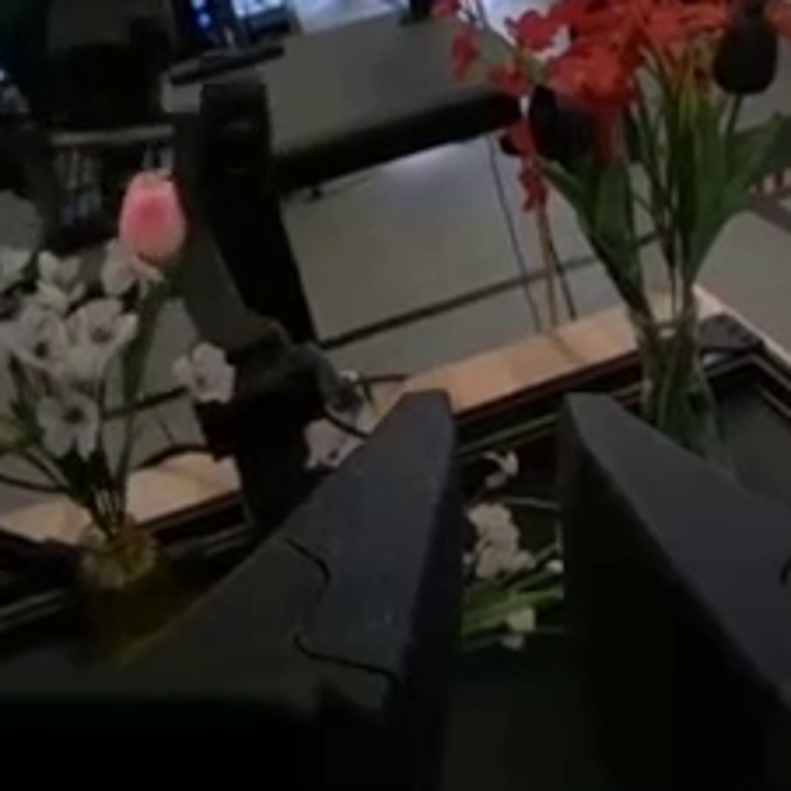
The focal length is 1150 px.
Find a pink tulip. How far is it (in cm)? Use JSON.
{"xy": [152, 232], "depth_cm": 59.0}
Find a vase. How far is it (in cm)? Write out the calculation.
Location: (127, 582)
Endpoints: (80, 596), (177, 581)
Size in pixels = sqrt((177 - 80)**2 + (596 - 581)**2) = 98 px
Actual size ~ 5.9 cm
Depth = focal length * actual size / size in pixels = 1150 * 5.9 / 98 = 69.2 cm
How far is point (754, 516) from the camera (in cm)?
7.7
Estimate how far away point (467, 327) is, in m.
2.920
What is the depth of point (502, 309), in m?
2.981
